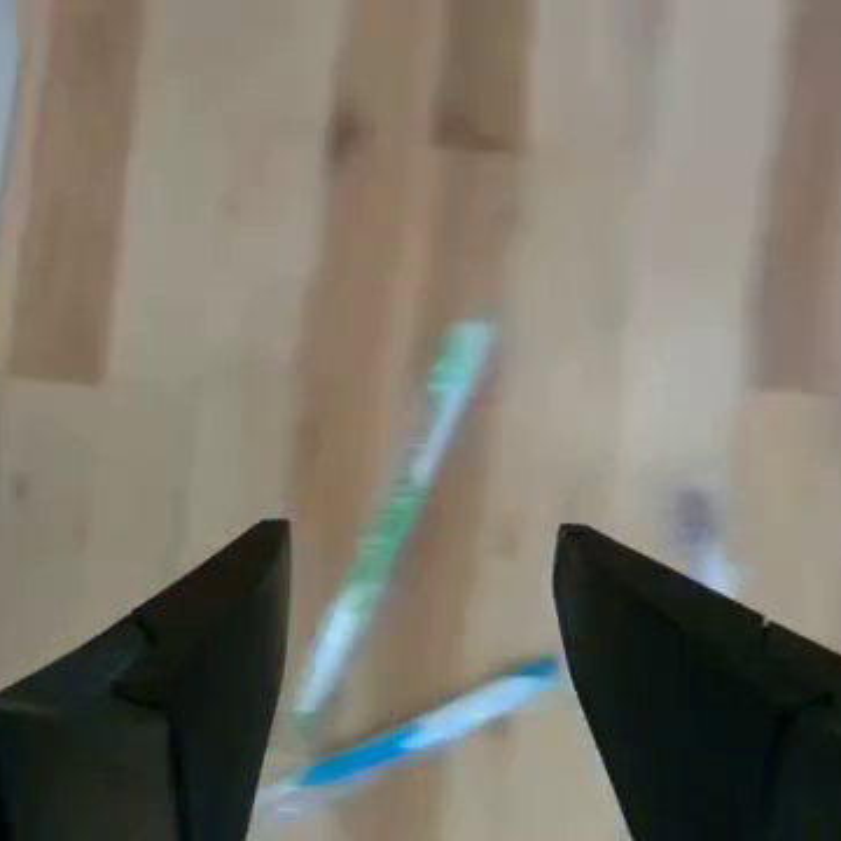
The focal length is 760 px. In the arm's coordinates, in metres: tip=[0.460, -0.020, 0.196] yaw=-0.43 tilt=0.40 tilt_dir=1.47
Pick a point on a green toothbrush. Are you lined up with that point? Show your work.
Green toothbrush: pixel (400, 505)
Where the gripper would land: (445, 482)
Error right in the image ≈ -0.019 m
Error up in the image ≈ -0.010 m
Image right, in the arm's axes = (cos(yaw), sin(yaw)) = (cos(-0.43), sin(-0.43)) = (0.909, -0.417)
Image up, in the arm's axes = (-sin(yaw), cos(yaw)) = (0.417, 0.909)
Move = error right · image right + error up · image up = -0.019 · (0.909, -0.417) + (-0.010) · (0.417, 0.909) = (-0.021, -0.001) m
New position = tip + move = (0.460, -0.020) + (-0.021, -0.001) = (0.439, -0.021) m
Distance to move = √((-0.021)² + (-0.001)²) = 0.021 m
Lined up (within 0.02 m)? 0.021 ≥ 0.02, so no
